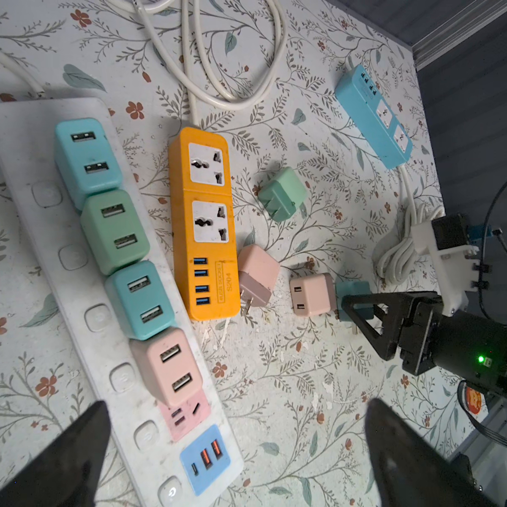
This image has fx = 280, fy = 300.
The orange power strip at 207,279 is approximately 5.5 cm in width.
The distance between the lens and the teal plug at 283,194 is 30.6 cm.
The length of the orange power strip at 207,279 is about 15.7 cm.
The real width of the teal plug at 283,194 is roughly 5.0 cm.
